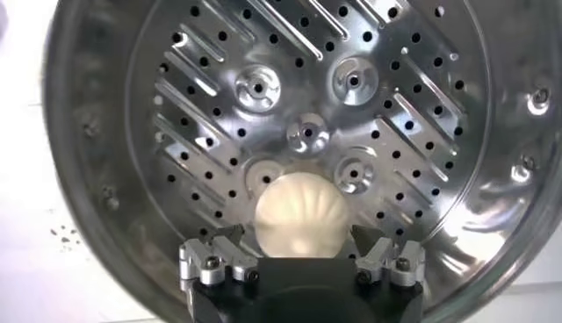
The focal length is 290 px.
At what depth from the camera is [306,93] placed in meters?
0.216

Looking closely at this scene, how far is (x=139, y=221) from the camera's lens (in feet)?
0.706

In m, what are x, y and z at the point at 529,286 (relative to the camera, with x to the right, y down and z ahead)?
(0.380, 0.191, 0.441)

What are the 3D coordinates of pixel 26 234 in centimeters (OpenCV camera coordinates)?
(-38.1, 10.6, 42.2)

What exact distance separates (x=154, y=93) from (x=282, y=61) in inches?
3.94

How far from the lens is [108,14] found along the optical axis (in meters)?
0.164

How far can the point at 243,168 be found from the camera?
236mm

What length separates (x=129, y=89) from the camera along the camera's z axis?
0.216 meters

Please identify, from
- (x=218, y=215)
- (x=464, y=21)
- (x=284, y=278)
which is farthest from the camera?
(x=218, y=215)

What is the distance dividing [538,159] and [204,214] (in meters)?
0.244

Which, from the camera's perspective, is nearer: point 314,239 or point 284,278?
point 284,278

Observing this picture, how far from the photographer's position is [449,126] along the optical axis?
0.222 metres

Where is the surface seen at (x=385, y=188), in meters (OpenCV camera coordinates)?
(0.083, 0.021, 0.237)

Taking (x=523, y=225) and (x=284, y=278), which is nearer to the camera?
(x=284, y=278)

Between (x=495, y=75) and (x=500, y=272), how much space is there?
0.133 meters

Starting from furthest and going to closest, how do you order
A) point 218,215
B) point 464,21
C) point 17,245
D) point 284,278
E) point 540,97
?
1. point 17,245
2. point 218,215
3. point 464,21
4. point 540,97
5. point 284,278

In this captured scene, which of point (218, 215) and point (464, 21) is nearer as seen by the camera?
point (464, 21)

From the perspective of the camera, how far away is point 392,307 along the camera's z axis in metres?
0.130

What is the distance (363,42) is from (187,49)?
0.127 m

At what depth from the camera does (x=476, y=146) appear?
0.223m

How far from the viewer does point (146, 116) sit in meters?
0.224

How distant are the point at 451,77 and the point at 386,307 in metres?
0.171

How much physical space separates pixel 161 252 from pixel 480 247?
22.8 cm
